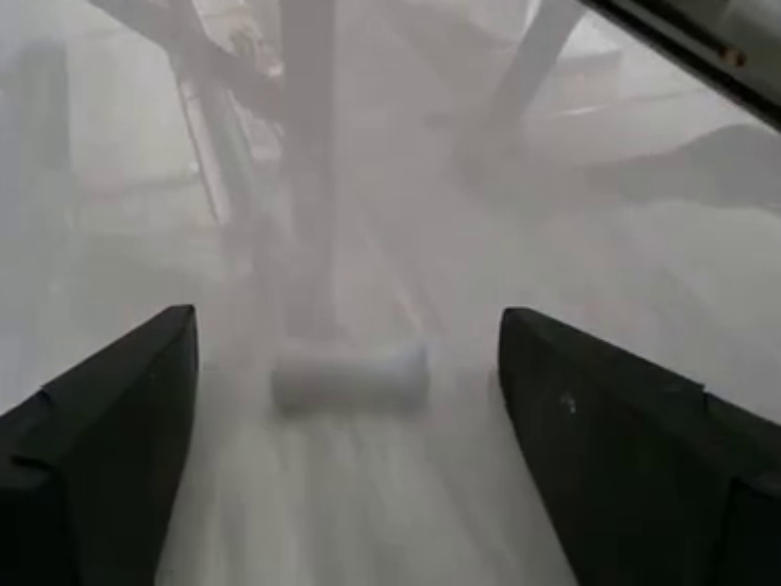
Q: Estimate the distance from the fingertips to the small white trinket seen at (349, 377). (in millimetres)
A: approx 7 millimetres
